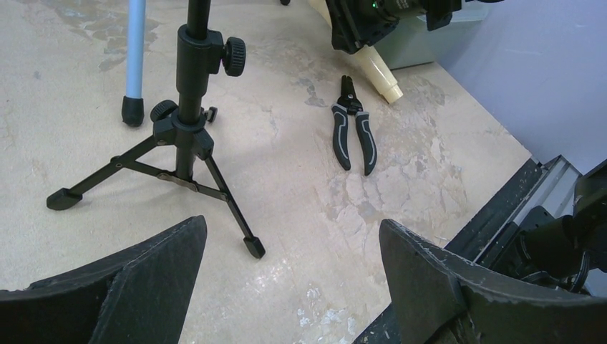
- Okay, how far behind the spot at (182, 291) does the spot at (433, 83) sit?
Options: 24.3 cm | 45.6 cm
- 45.6 cm
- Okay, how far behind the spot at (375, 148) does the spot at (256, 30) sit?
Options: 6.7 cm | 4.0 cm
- 6.7 cm
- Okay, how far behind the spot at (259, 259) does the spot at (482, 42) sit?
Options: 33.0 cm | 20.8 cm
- 33.0 cm
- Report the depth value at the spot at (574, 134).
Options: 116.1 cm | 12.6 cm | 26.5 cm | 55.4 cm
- 55.4 cm
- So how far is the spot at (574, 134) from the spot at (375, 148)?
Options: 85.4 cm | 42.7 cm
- 42.7 cm
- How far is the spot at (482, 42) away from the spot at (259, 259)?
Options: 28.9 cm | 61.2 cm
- 61.2 cm
